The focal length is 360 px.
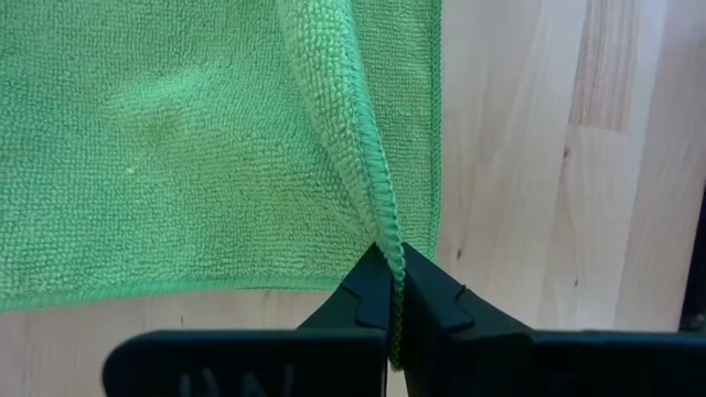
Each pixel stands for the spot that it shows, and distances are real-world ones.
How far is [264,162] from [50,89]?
85 millimetres

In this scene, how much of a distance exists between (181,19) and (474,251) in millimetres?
169

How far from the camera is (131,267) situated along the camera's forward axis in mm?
143

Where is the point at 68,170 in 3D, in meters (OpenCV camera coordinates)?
(-0.112, -0.012, 0.138)

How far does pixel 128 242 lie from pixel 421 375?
0.423 feet

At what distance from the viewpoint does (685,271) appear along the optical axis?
0.20 m

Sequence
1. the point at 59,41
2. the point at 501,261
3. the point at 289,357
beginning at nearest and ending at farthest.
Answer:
the point at 289,357 < the point at 59,41 < the point at 501,261

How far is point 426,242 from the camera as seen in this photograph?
0.553 feet

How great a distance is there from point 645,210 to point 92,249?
0.27 meters

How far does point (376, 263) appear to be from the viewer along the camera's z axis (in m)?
0.09

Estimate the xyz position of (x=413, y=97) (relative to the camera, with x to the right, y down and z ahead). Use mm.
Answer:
(26, -48, 166)

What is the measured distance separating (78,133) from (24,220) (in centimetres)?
3.8

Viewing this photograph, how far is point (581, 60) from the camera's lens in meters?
0.18

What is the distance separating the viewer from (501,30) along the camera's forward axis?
0.17 m

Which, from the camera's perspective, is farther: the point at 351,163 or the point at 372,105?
the point at 372,105

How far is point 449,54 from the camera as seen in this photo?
0.17m

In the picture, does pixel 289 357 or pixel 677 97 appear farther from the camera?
pixel 677 97

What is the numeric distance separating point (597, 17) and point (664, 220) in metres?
0.12

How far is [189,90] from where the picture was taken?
0.14 metres

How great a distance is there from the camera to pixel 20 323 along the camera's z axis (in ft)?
0.48

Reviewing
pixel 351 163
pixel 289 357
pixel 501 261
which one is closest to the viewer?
pixel 289 357

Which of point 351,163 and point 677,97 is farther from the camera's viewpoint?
point 677,97

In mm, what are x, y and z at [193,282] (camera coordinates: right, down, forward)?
(-67, 34, 147)
